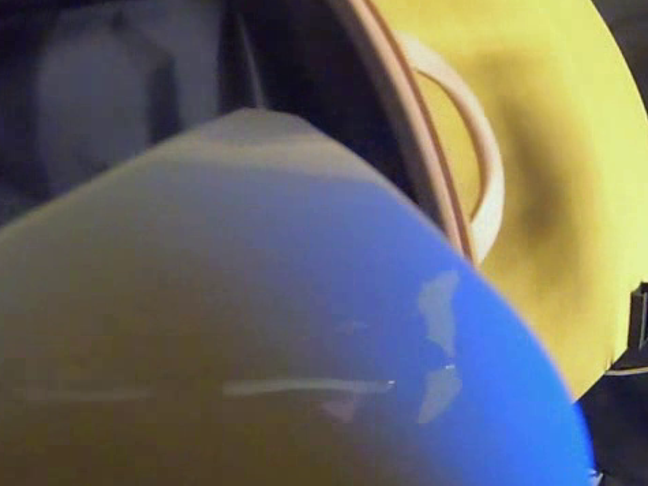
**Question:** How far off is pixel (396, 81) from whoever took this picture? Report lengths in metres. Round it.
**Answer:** 0.15

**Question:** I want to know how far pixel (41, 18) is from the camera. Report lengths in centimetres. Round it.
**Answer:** 15

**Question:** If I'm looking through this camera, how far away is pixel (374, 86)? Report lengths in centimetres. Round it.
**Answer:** 16

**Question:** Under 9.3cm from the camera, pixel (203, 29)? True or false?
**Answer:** False

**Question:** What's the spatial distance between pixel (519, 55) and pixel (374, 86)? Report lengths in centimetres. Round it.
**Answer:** 29

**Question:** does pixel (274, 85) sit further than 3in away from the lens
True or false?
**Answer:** True

